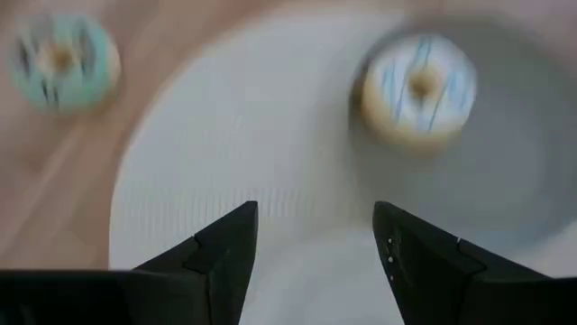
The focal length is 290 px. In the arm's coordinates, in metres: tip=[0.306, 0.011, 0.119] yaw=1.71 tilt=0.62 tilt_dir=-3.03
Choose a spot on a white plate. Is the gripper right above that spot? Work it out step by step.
White plate: pixel (251, 134)
Spot straight below the gripper: (301, 232)
Error right in the picture ≈ -0.041 m
Error up in the picture ≈ 0.080 m
Picture right, in the arm's axes = (cos(yaw), sin(yaw)) = (cos(1.71), sin(1.71)) = (-0.139, 0.990)
Picture up, in the arm's axes = (-sin(yaw), cos(yaw)) = (-0.990, -0.139)
Move = error right × picture right + error up × picture up = -0.041 × (-0.139, 0.990) + 0.080 × (-0.990, -0.139) = (-0.074, -0.052) m
Target = tip + move = (0.306, 0.011) + (-0.074, -0.052) = (0.232, -0.041) m
Distance to move = √((-0.074)² + (-0.052)²) = 0.090 m
Lined up (within 0.02 m)? 0.090 ≥ 0.02, so no
